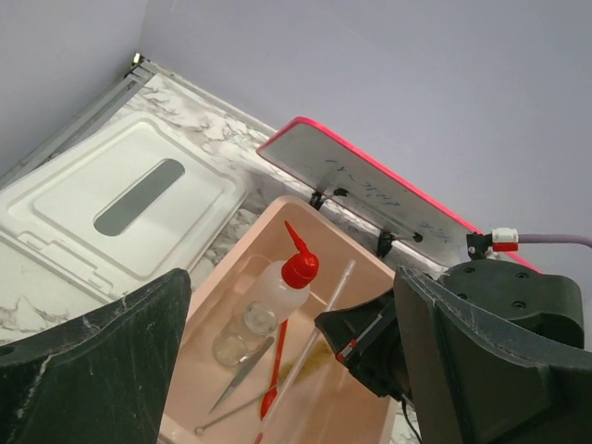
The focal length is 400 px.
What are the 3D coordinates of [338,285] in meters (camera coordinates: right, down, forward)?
(0.054, 0.081, 0.509)

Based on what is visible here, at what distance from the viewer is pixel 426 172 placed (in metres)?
0.813

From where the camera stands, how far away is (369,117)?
29.60 inches

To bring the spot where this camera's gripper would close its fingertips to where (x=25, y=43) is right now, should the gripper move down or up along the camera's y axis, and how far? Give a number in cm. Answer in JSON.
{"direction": "up", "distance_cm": 20.6}

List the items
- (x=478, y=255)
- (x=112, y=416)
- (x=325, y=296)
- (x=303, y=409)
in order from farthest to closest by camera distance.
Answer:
(x=325, y=296) > (x=303, y=409) > (x=478, y=255) > (x=112, y=416)

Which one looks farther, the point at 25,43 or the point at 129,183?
the point at 129,183

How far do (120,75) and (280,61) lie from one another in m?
0.283

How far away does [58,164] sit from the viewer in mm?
500

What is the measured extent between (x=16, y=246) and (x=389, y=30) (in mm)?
596

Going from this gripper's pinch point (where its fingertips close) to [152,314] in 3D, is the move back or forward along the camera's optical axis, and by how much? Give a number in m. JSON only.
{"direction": "back", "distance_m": 0.036}

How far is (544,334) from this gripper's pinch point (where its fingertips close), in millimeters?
126

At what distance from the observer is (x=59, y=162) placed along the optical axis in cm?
50.1

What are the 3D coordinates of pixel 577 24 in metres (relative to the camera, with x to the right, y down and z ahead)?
(0.425, -0.298, 0.582)

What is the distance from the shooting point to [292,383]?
48.8 cm

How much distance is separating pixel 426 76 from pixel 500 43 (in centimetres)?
12.1

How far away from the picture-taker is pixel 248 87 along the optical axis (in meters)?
0.756

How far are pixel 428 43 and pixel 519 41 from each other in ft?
0.455

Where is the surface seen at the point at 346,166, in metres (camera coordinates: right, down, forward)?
(0.060, -0.065, 0.472)

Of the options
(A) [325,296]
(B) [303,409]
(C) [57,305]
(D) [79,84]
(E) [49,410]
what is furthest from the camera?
(D) [79,84]

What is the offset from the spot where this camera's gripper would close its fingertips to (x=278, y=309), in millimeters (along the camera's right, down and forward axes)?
(-18, 75, 288)

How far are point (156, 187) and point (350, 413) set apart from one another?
1.234 ft

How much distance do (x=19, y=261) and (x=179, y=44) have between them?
0.474 m

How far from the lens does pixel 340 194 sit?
596 mm

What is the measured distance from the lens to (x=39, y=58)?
459mm

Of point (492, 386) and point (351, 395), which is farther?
point (351, 395)

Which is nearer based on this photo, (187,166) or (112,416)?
(112,416)

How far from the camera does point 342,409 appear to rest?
430 mm
